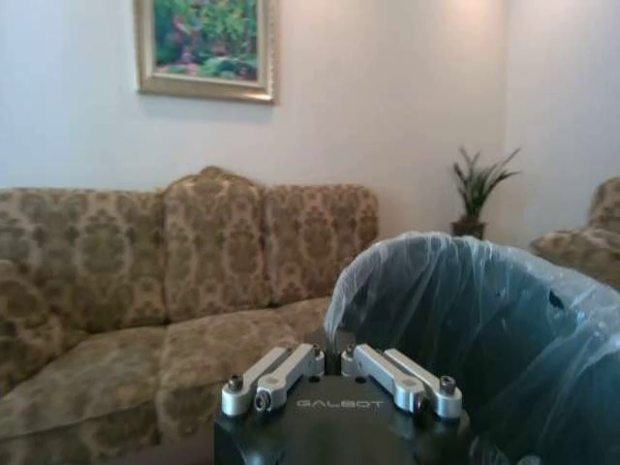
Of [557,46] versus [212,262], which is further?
[557,46]

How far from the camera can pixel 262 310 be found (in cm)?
169.2

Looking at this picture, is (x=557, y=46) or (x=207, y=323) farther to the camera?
(x=557, y=46)

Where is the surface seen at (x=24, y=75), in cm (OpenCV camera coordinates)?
(-147.2, -60.8, 160.8)

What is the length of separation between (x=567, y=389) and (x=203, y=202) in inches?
65.57

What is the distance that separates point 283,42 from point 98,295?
1559 mm

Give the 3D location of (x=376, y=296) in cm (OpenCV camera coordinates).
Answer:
(5.6, 4.1, 27.4)

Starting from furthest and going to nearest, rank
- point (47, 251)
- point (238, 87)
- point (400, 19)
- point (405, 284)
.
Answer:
point (400, 19)
point (238, 87)
point (47, 251)
point (405, 284)

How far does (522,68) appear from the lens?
2.709 meters

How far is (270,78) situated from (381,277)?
196.8 cm

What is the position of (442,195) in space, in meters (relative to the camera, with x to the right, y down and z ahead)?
(1.089, -0.245, 2.634)

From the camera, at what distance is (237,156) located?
202.4cm

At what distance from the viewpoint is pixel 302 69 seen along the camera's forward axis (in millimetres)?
2151

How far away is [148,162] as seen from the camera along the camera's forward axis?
1.836m

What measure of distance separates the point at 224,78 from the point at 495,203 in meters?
2.478

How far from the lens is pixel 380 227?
2417 mm

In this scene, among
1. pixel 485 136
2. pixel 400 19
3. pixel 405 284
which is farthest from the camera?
pixel 485 136

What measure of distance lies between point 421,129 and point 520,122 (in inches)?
38.49

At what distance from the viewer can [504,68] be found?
9.297 ft

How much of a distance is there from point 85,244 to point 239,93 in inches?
42.06

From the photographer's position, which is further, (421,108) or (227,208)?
(421,108)

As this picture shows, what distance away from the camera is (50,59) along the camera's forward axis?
164.4cm

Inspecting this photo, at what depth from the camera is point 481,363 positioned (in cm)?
30.3
